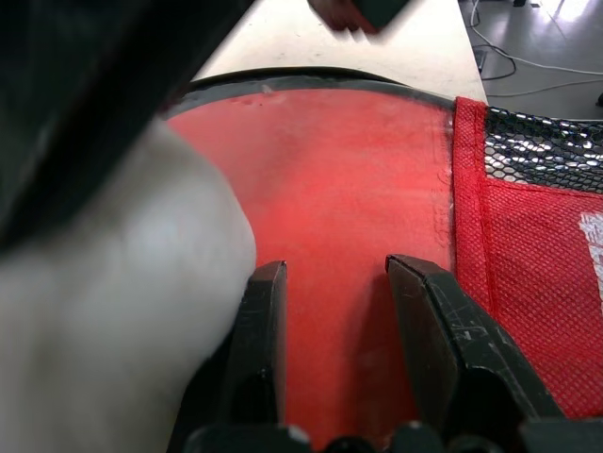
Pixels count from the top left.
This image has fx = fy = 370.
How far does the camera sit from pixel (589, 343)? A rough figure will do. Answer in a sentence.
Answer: The camera is separated from pixel (589, 343) by 9 cm.
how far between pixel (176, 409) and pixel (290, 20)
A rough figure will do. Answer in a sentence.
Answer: The segment joining pixel (176, 409) and pixel (290, 20) has a length of 22 cm.
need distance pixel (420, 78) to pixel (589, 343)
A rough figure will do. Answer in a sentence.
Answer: From pixel (420, 78) to pixel (589, 343) it is 13 cm.
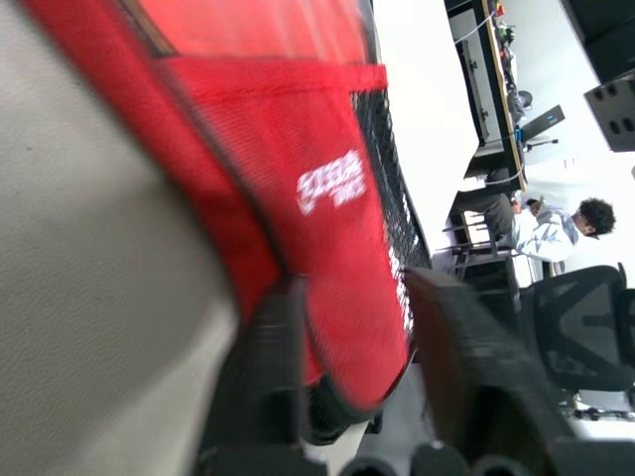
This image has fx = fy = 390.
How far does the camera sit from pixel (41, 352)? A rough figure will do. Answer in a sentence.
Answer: The camera is separated from pixel (41, 352) by 7 cm.
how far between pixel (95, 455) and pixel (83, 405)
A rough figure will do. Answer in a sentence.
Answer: The segment joining pixel (95, 455) and pixel (83, 405) has a length of 1 cm.
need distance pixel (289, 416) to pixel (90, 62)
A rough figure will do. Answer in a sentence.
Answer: From pixel (289, 416) to pixel (90, 62) it is 8 cm.
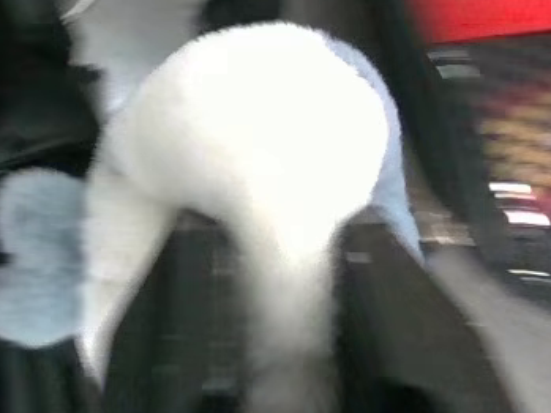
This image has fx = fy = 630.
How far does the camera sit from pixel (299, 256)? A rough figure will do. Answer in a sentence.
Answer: The camera is separated from pixel (299, 256) by 8 cm.
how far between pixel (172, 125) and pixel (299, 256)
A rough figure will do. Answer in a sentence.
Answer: The segment joining pixel (172, 125) and pixel (299, 256) has a length of 3 cm.
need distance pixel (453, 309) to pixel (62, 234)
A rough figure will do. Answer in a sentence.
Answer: From pixel (453, 309) to pixel (62, 234) it is 7 cm.
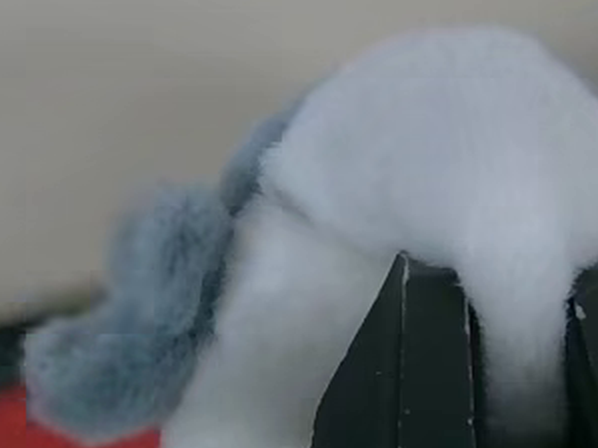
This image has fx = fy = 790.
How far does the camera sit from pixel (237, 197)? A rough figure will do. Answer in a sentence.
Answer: The camera is separated from pixel (237, 197) by 11 cm.
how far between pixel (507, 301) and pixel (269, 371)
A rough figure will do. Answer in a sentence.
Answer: The segment joining pixel (507, 301) and pixel (269, 371) has a length of 3 cm.
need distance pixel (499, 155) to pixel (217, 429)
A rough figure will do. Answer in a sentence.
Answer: From pixel (499, 155) to pixel (217, 429) it is 5 cm.
